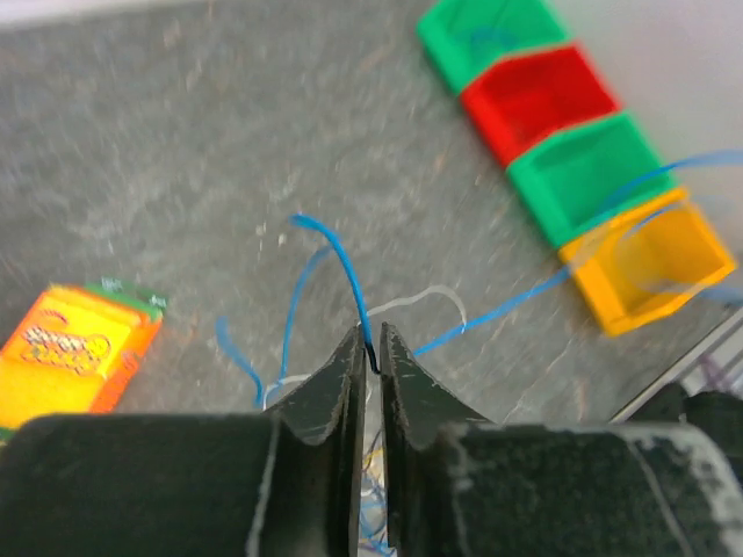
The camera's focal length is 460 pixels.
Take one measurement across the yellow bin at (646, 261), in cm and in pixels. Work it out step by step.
Real size ≈ 12.3 cm
Edges: (620, 213), (677, 309)
Size in pixels = √((677 - 620)² + (309 - 213)²) = 112 px
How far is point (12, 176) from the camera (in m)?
0.437
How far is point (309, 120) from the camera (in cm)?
55.3
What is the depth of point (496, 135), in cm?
57.8
